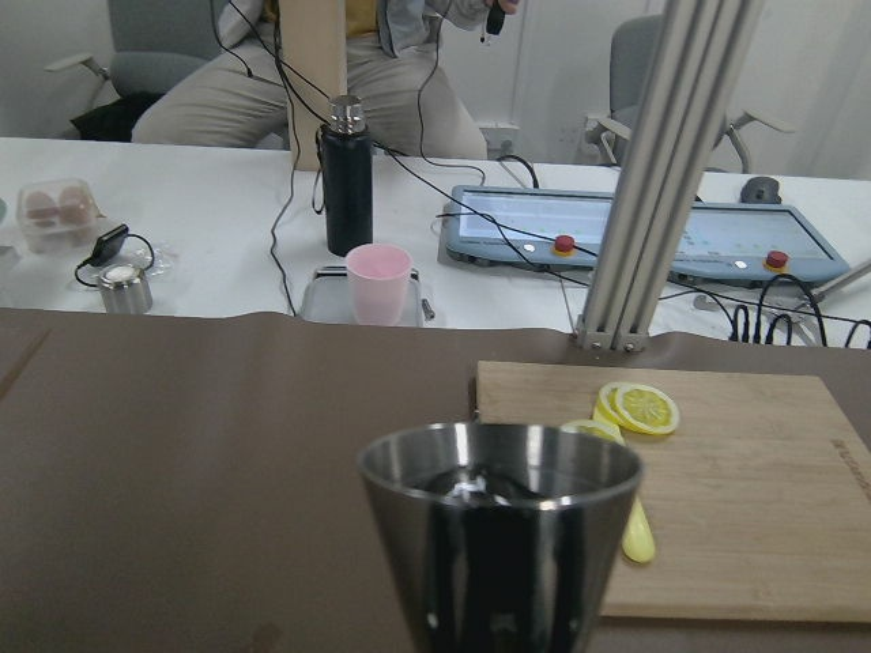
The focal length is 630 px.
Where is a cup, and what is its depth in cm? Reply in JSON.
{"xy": [379, 268], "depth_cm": 72.2}
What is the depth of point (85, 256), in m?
0.908
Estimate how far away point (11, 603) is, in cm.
40.7
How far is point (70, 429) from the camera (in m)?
0.525
